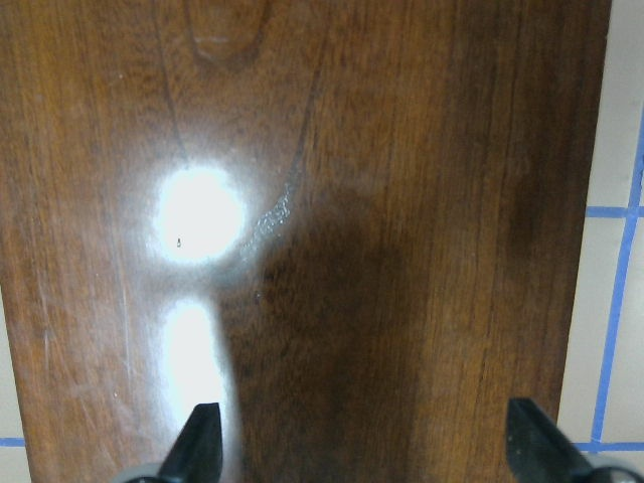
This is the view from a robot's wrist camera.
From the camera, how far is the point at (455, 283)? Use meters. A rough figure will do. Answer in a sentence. From where the picture was taken, the point at (455, 283) is about 0.21 meters away.
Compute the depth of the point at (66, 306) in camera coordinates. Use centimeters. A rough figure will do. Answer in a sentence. In camera coordinates, the point at (66, 306) has a depth of 21 centimeters.
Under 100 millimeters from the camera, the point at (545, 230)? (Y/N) N
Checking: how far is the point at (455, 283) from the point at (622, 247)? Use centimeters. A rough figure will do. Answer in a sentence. The vector from the point at (455, 283) to the point at (622, 247) has a length of 30 centimeters.
